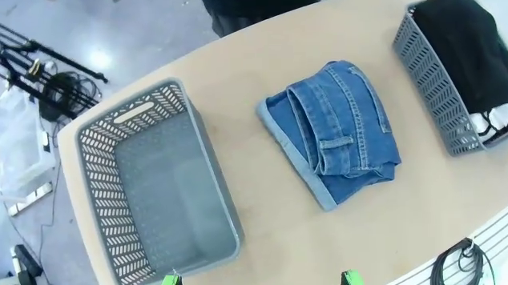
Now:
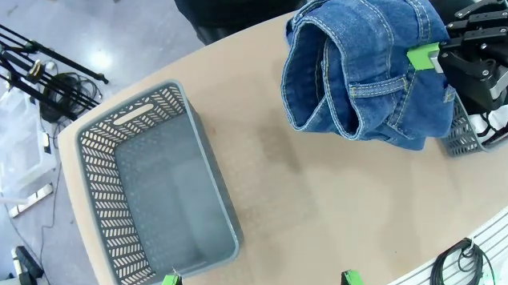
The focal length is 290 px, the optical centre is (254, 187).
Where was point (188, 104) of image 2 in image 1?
[189, 102]
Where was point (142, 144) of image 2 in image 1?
[142, 142]
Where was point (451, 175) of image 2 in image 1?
[452, 175]
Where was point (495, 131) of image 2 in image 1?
[496, 131]
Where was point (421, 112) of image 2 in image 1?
moved
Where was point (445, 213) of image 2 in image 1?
[446, 213]
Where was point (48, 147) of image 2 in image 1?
[47, 146]
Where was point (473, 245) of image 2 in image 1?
[474, 245]
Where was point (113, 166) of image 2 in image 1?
[113, 164]
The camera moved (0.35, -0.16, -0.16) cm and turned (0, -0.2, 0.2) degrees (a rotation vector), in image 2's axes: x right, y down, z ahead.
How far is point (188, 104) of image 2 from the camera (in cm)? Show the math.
Same point in image 1: (189, 102)
Lens distortion: small
Without the rotation = (189, 102) rotated by (0, 0.2, -0.2) degrees = (190, 102)
Parallax in x = 190 - 188 = 2 px, too small to triangulate
Depth by eye ≈ 43.6 cm
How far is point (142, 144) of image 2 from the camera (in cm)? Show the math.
Same point in image 1: (142, 142)
Lens distortion: too large to triangulate
Depth by eye ≈ 56.2 cm
